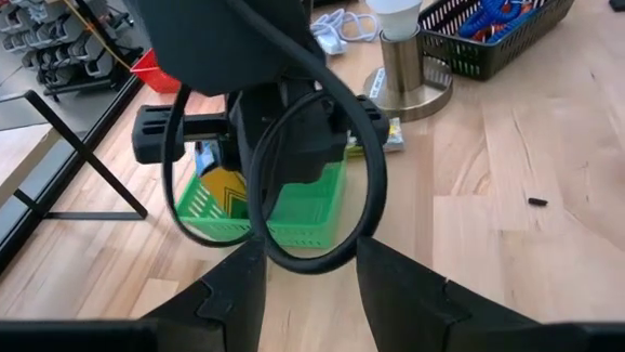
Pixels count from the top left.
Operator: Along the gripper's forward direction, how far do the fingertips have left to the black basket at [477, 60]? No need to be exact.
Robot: About 0.29 meters
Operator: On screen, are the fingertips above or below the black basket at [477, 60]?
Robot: Below
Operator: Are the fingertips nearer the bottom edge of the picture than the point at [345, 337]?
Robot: No
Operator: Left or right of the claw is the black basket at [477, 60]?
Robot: Right
